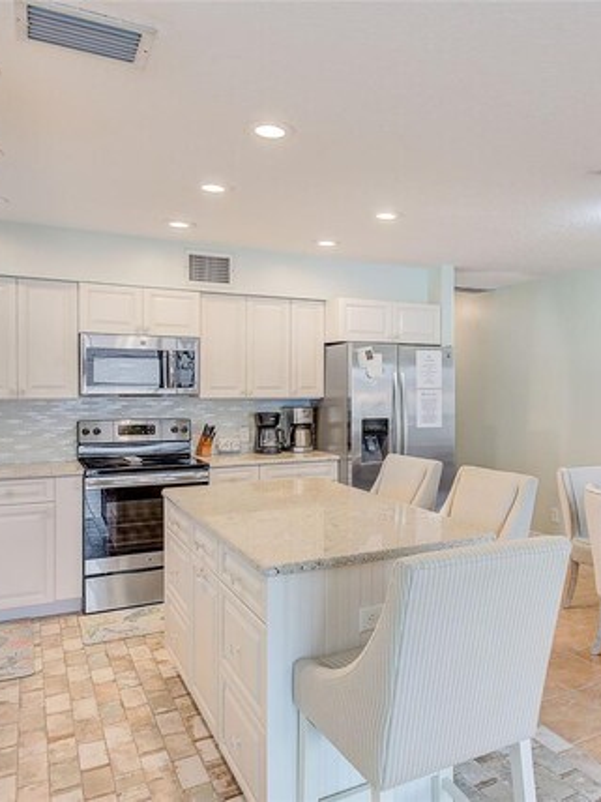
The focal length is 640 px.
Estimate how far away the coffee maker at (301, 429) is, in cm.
521.5
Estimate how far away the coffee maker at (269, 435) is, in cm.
507.4
